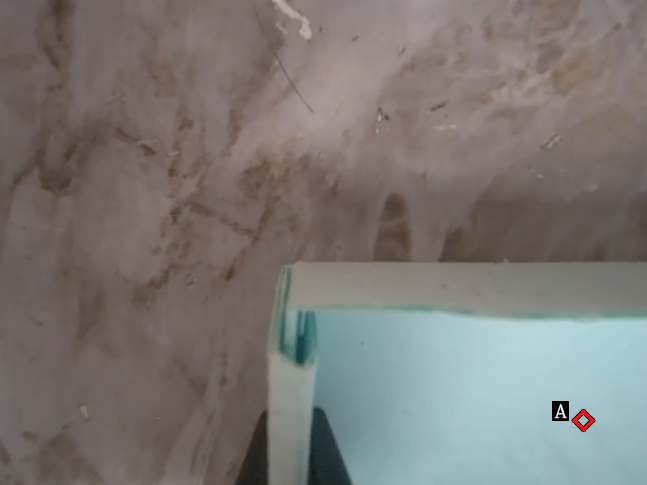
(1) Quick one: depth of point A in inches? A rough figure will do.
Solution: 4 inches from the camera.
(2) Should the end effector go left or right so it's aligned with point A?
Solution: Hmm, right.
